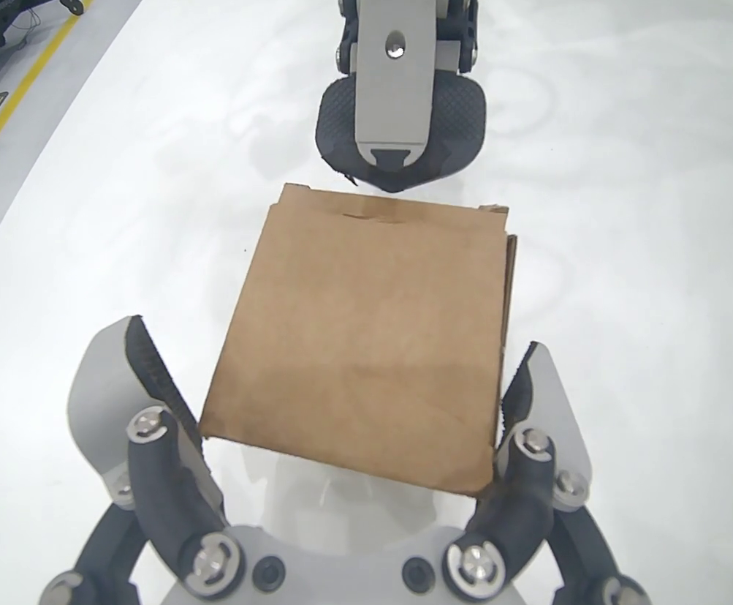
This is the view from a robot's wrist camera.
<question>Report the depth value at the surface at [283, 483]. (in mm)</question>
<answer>About 158 millimeters</answer>
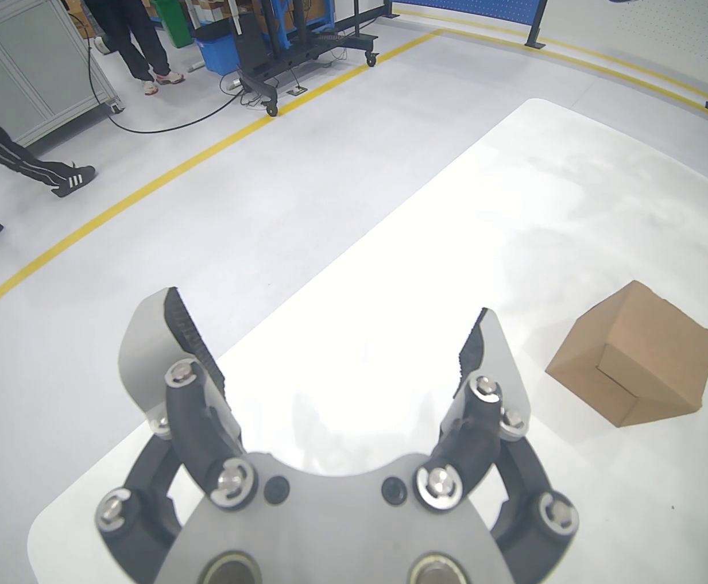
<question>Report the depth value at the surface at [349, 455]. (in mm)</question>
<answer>About 236 millimeters</answer>
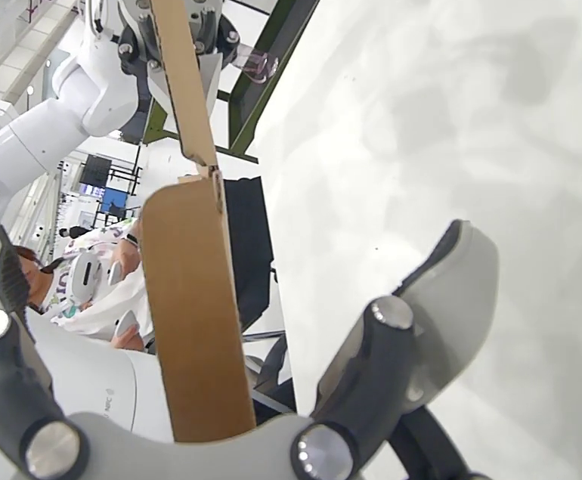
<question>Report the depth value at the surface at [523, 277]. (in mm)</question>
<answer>About 253 millimeters</answer>
